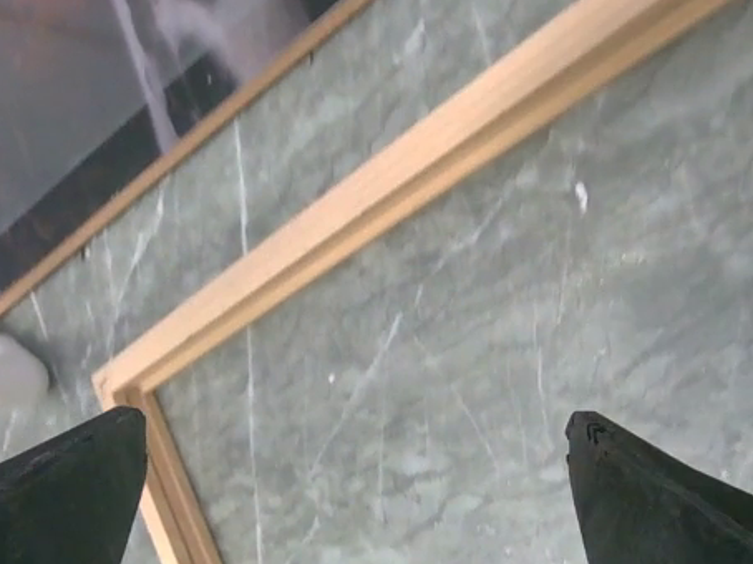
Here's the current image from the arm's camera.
For the fingertips to be even with the brown board at pixel (97, 42), the arm must advance 256 mm.
Horizontally, the brown board at pixel (97, 42) is offset from the gripper to the left.
